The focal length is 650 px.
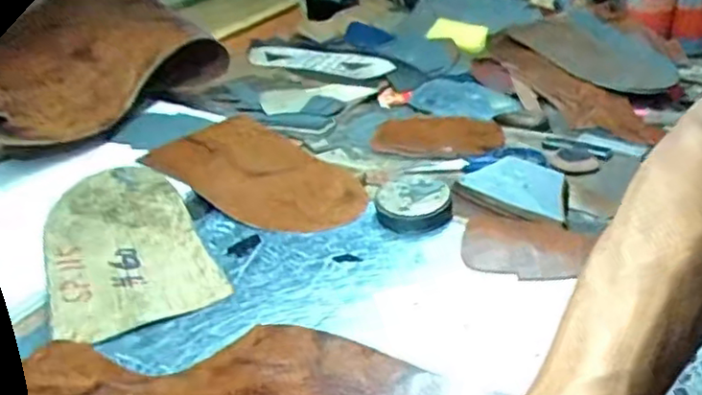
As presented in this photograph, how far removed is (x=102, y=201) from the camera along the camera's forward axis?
702 mm

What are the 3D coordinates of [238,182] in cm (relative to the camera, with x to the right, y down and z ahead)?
(-12.7, -1.7, 73.4)

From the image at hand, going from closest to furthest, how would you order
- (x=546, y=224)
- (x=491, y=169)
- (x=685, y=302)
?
(x=685, y=302), (x=546, y=224), (x=491, y=169)

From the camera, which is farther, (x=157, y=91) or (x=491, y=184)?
(x=157, y=91)

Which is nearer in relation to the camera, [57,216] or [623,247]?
[623,247]

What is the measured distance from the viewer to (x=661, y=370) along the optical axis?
0.991 feet

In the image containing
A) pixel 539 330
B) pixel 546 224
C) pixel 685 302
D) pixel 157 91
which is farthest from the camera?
pixel 157 91

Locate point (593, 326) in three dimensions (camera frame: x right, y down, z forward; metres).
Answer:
(0.116, 0.062, 0.312)

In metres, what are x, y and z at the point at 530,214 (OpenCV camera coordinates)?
(0.181, 0.017, 0.657)

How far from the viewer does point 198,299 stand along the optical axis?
58.2 centimetres

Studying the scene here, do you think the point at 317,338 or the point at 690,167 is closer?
the point at 690,167

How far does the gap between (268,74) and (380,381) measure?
735 mm

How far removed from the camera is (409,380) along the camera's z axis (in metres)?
0.479

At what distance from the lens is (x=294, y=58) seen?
1.134 m

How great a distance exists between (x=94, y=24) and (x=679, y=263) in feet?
2.600

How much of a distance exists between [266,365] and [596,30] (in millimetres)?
877

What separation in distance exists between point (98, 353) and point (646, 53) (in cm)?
94.1

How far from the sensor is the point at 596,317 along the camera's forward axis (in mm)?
314

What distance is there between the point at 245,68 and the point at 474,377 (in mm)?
778

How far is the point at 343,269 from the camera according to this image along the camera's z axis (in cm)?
60.3

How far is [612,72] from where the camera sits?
1.057 m

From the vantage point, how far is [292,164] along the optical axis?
0.782m

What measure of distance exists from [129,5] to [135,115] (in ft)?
0.596
